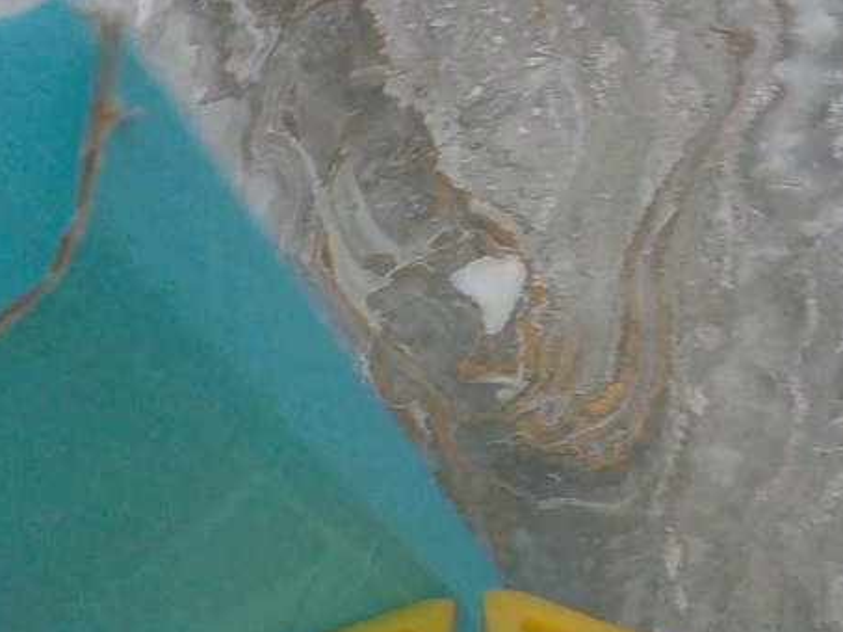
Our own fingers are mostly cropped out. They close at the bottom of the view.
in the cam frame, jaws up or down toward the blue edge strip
up
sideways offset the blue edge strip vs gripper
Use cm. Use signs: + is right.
-3.5
